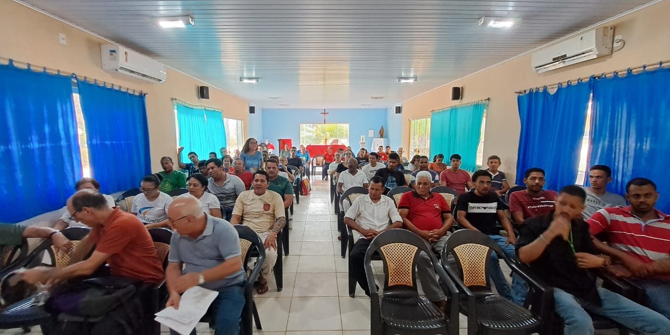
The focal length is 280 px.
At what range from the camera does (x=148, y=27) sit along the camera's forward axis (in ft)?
10.4

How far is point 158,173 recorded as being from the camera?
405 cm

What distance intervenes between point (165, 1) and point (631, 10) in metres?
4.42

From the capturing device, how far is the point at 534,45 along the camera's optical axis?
3879 mm

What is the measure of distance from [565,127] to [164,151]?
6178 millimetres

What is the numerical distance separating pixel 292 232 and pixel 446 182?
2668 mm

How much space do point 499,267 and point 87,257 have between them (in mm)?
3216

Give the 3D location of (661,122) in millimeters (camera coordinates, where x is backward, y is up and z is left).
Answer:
(-2531, 404, -2915)

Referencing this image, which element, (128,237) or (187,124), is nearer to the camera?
(128,237)

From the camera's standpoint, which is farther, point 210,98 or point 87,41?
point 210,98

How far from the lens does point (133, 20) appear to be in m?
2.99

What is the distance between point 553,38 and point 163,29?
473cm

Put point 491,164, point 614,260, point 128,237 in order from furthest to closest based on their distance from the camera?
1. point 491,164
2. point 614,260
3. point 128,237

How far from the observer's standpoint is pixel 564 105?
3.54m

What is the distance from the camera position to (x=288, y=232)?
3561mm

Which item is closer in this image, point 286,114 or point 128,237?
point 128,237

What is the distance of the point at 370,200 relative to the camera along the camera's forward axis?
3146 mm

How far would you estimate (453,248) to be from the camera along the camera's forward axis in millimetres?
2189

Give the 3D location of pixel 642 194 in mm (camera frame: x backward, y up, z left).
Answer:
(-2150, -205, -2334)

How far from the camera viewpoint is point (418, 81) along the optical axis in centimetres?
672

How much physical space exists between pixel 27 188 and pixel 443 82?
7.23 m

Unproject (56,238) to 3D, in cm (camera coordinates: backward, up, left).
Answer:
(-211, -53, 208)

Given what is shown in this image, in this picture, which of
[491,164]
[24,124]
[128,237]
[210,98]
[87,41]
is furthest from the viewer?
[210,98]
